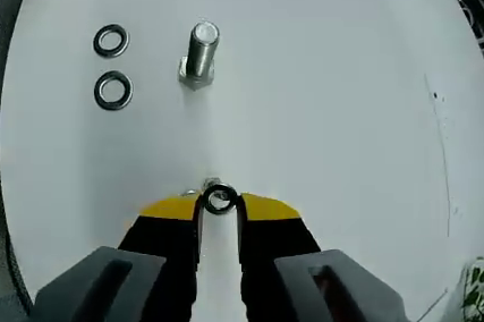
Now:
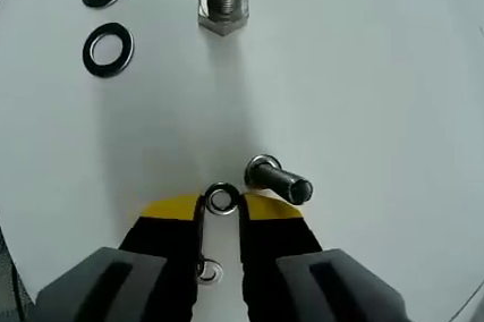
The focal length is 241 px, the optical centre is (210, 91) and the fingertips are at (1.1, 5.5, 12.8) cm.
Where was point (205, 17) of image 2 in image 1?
[183, 76]
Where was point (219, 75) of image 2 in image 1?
[190, 119]
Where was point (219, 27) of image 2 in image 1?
[192, 84]
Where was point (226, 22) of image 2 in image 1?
[198, 81]
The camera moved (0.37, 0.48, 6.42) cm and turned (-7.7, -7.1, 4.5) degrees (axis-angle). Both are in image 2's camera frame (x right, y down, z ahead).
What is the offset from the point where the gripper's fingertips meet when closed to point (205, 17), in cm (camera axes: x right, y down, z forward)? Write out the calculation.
Match in image 1: (183, 76)
Lens distortion: too large to triangulate
Depth ≈ 13.5 cm
Right of the camera ≈ -0.3 cm
Down from the camera ≈ -4.3 cm
From the fingertips = (right, down, depth) − fingertips = (-0.3, -4.3, 13.5) − (1.1, 5.5, 12.8) = (-1.4, -9.8, 0.7) cm
Between the fingers? no
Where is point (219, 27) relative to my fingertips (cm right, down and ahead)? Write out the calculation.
Match in image 1: (192, 84)
Lens distortion: small
Corrected for the turn = (192, 84) rotated by (7.7, 7.1, -4.5) degrees = (220, 52)
Disparity in y = 52 − 27 = 25 px
Pixels from centre = 52 − 91 = -39 px
Depth = (focal length × move down − pixels from centre × move ahead) / disparity = (241 × 0.48 − (-39) × 6.42) / 25 = (115.68 − (-250.38)) / 25 = 366.06 / 25 = 14.6 cm
Right of the camera = (x − centre x) × depth / focal length = (219 − 210) × 14.6 / 241 = 0.5 cm
Down from the camera = (y − centre y) × depth / focal length = (27 − 91) × 14.6 / 241 = -3.9 cm
From the fingertips = (right, down, depth) − fingertips = (0.5, -3.9, 14.6) − (1.1, 5.5, 12.8) = (-0.6, -9.4, 1.8) cm
Between the fingers? no
